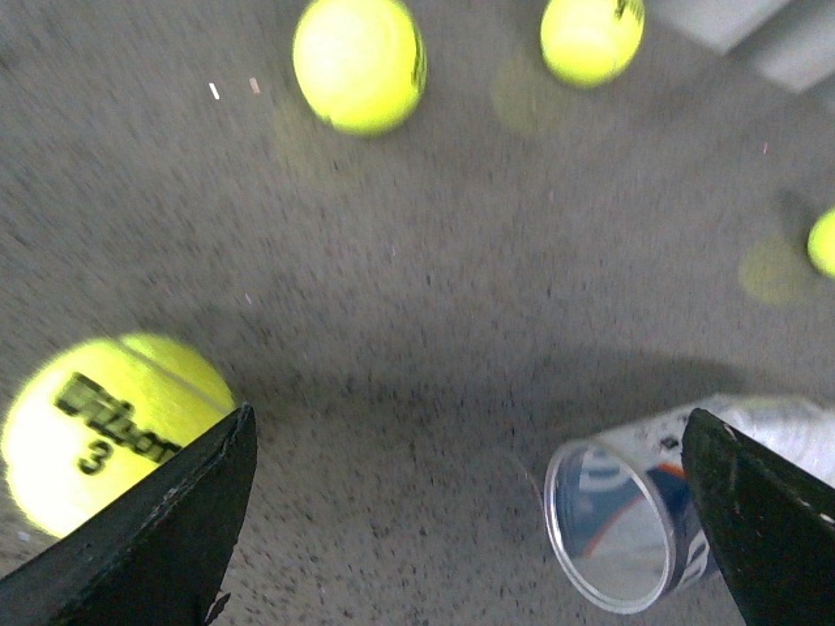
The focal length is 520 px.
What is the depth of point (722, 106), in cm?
48.4
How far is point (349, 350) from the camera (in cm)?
25.3
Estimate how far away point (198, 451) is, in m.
0.084
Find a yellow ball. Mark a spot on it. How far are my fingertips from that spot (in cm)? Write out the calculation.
Where the fingertips would meet: pixel (462, 430), depth ~ 10.2 cm
Yellow ball: pixel (590, 35), depth ~ 34.3 cm
Forward = object depth - fingertip depth = 34.3 - 10.2 = 24.1 cm
Right of the fingertips ~ 10.6 cm
Down from the fingertips ~ -21.1 cm
Distance = sqrt(forward**2 + right**2 + down**2) = sqrt(24.1**2 + 10.6**2 + (-21.1)**2) = 33.7 cm
